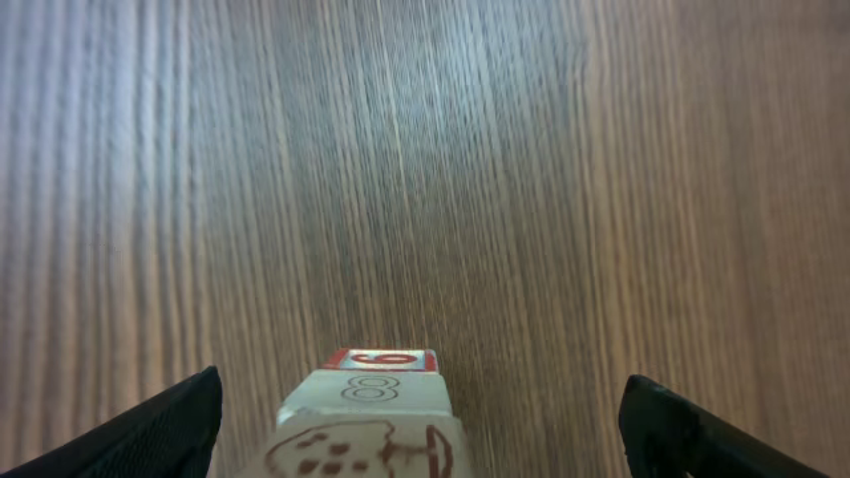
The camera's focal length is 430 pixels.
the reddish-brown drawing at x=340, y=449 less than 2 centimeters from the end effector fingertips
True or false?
False
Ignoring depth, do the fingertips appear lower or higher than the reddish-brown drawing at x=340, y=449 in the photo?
Higher
